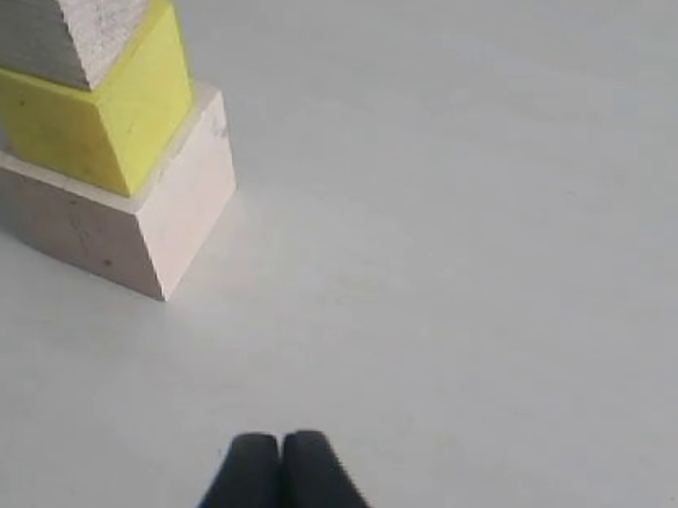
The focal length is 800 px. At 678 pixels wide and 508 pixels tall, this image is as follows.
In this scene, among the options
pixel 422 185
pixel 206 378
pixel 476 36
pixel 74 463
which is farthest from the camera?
pixel 476 36

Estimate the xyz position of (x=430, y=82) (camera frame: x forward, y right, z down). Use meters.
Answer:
(0.491, 0.054, -0.103)

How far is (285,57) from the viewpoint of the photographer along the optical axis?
1.643 feet

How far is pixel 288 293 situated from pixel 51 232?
0.124 m

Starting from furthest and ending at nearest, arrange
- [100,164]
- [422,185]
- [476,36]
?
[476,36] → [422,185] → [100,164]

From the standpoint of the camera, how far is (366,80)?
0.491m

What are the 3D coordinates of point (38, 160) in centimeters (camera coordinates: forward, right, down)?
(35.3, -13.5, -4.2)

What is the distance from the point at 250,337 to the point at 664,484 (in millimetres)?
196

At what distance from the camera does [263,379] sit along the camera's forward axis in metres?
0.386

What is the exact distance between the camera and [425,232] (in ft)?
1.422

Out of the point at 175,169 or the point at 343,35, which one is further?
the point at 343,35

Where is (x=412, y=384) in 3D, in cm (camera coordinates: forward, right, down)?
(38.7, 3.5, 6.2)

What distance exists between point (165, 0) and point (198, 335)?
16.2 cm

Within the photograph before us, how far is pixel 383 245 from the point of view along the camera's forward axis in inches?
16.88

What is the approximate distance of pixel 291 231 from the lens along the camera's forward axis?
43.3 cm

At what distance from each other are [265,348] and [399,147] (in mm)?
146

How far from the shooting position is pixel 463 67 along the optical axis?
49.7cm

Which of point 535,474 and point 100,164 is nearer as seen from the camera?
point 100,164

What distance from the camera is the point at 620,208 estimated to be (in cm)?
44.4

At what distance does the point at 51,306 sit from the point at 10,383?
0.146 feet

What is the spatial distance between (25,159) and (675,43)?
38.4cm

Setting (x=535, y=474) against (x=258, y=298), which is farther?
(x=258, y=298)

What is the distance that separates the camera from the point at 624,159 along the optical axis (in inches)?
18.16
